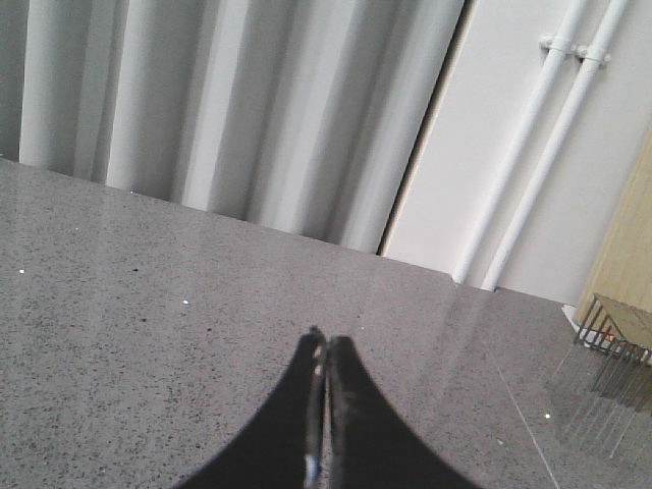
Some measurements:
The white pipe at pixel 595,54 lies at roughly 64.2 cm from the camera.
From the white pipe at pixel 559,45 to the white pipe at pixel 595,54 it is 4.7 cm.
